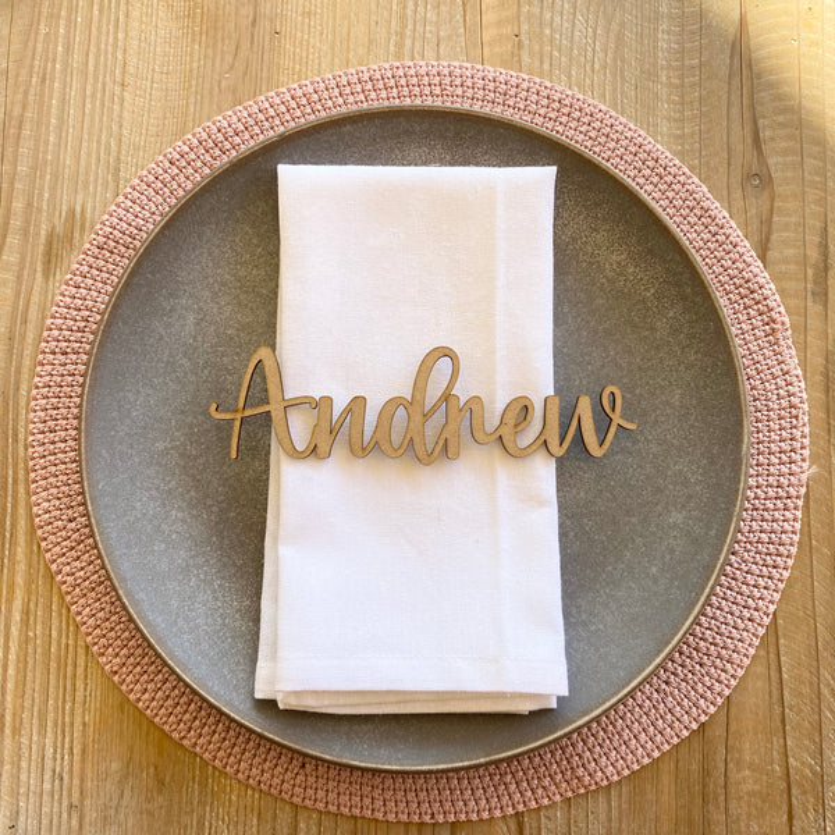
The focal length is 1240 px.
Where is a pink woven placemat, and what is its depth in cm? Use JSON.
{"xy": [697, 649], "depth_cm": 53.8}
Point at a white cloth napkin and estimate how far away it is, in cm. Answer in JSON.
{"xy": [407, 521], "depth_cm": 51.1}
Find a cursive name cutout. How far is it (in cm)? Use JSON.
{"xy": [418, 418], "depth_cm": 50.7}
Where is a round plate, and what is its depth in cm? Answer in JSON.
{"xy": [604, 501], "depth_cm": 53.0}
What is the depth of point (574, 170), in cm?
53.5
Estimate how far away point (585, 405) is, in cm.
51.5
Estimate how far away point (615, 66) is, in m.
0.57
